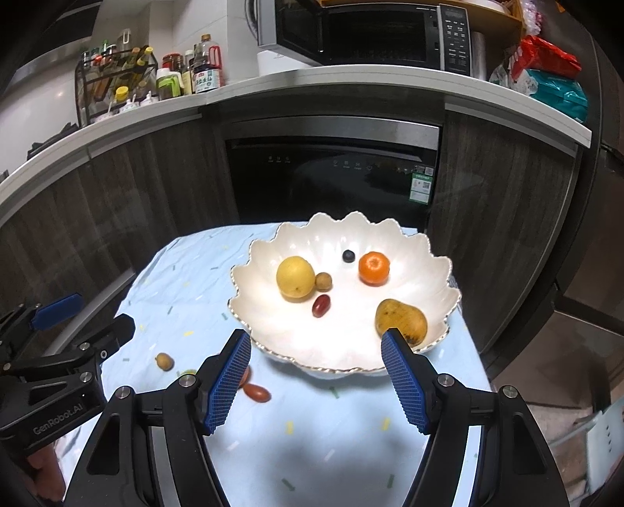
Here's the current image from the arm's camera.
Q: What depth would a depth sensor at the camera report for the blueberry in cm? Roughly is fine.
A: 39
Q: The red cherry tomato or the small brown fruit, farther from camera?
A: small brown fruit
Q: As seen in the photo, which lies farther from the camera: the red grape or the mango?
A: red grape
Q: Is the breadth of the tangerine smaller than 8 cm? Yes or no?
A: Yes.
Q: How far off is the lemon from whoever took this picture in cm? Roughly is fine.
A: 31
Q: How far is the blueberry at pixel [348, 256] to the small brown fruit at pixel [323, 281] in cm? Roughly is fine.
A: 8
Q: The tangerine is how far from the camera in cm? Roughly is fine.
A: 33
